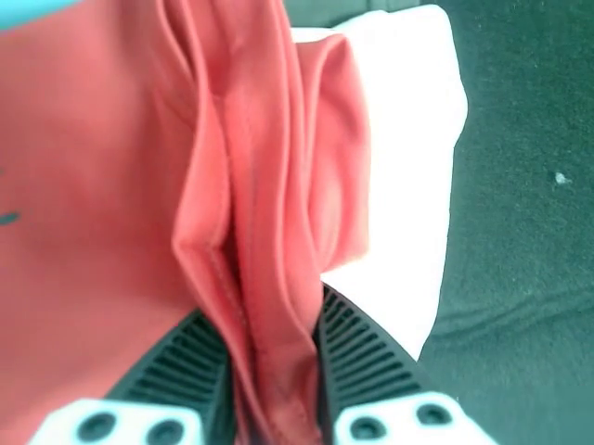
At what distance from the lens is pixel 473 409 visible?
230 mm

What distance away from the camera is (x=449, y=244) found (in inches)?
9.27

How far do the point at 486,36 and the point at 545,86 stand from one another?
0.157ft

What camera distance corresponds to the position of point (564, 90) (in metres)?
0.261

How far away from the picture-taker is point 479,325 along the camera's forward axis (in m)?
0.235

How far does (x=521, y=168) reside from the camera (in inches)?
9.84

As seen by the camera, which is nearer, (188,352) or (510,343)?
(188,352)

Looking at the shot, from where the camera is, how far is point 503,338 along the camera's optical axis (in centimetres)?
23.8

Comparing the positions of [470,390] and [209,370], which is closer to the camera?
[209,370]

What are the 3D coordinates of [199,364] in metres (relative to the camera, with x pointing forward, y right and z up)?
(0.094, -0.025, -0.032)

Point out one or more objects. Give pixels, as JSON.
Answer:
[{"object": "white shirt", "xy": [399, 177]}, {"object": "red shirt", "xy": [251, 213]}]

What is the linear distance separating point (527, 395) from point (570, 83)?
19.1cm

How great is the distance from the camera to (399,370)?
8.9 centimetres

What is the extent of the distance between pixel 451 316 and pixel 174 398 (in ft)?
0.601

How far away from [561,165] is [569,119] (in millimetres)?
31

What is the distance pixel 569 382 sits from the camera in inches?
9.59

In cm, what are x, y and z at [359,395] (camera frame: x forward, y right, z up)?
(8.3, 1.0, -3.4)
